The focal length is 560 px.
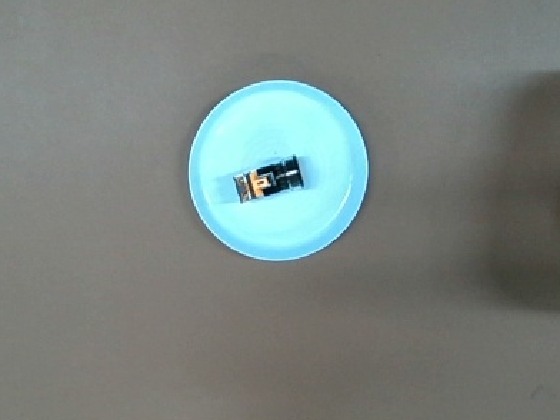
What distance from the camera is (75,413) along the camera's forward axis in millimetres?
625

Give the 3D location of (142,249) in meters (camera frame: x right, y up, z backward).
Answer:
(-0.153, -0.044, -0.604)

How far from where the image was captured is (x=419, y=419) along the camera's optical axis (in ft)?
2.126

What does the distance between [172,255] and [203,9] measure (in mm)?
259

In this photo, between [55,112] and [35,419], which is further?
[35,419]

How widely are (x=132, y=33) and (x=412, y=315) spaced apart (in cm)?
42.9

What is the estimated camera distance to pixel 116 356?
24.33 inches

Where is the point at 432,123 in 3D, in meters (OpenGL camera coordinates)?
(0.158, 0.089, -0.603)

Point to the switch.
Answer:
[270, 182]

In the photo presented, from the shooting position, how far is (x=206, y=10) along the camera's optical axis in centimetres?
57.5

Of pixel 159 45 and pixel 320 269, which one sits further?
pixel 320 269

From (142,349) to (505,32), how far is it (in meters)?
0.515

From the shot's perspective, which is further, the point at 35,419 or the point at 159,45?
the point at 35,419

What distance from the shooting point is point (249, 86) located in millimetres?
570

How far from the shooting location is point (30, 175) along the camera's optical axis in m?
0.586

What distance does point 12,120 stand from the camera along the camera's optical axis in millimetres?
577

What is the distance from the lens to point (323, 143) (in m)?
0.594

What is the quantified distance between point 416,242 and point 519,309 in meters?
0.142
